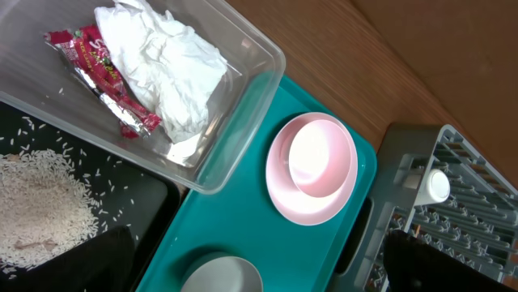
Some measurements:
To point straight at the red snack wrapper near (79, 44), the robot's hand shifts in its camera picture up.
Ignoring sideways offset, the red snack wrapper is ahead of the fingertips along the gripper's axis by 21.9 cm.
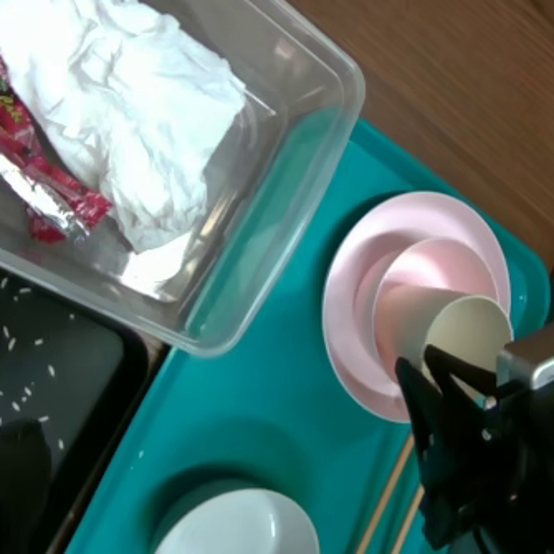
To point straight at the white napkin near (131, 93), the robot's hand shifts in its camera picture up.
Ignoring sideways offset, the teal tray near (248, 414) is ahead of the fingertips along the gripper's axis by 23.4 cm.
